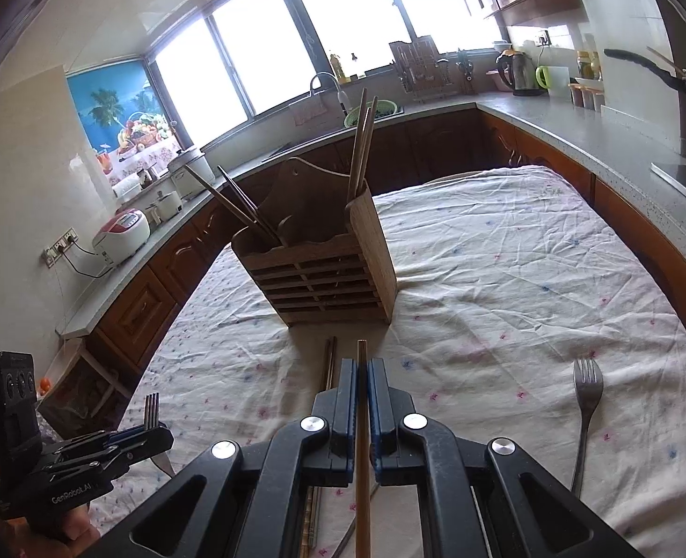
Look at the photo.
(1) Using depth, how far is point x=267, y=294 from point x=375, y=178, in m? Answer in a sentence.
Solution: The vector from point x=267, y=294 to point x=375, y=178 has a length of 1.191 meters.
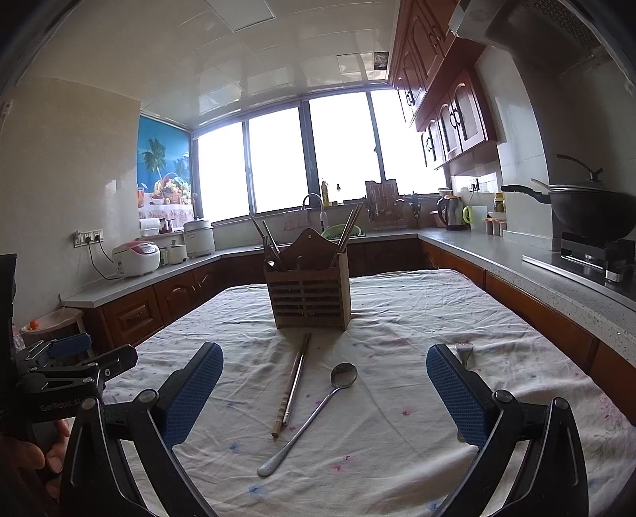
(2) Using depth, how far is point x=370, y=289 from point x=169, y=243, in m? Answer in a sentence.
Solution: The vector from point x=370, y=289 to point x=169, y=243 has a length of 1.872 meters.
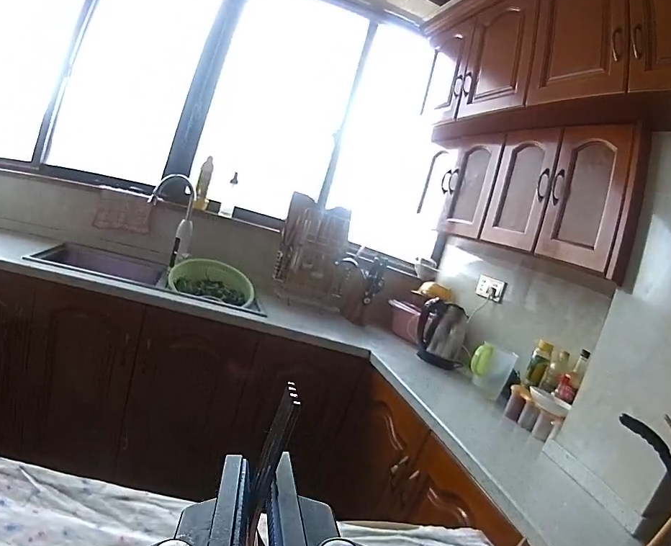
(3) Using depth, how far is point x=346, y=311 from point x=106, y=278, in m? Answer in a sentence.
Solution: The vector from point x=346, y=311 to point x=106, y=278 has a length of 0.928 meters.
